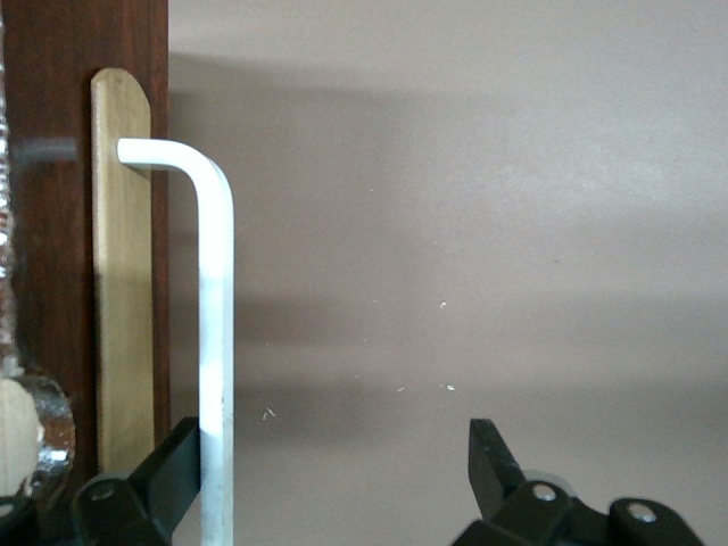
Q: The white handle left of the gripper? True or false?
A: True
Q: In its own camera frame, must the tool tip rise or drop to point straight at the white handle? Use a full sentence.
A: Per the wrist feed, pointing the jaws at the white handle needs a move up.
